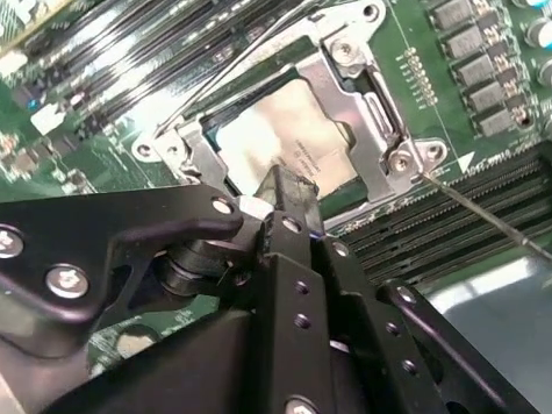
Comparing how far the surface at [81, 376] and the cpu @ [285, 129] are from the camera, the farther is the cpu @ [285, 129].
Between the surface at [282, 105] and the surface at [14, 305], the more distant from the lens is the surface at [282, 105].
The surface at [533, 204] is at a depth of 18.3cm.
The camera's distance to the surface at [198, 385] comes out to 7.0cm.
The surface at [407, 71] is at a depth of 16.3cm.
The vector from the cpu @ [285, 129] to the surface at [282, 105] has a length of 0.9cm.
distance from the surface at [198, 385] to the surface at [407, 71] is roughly 13.3cm
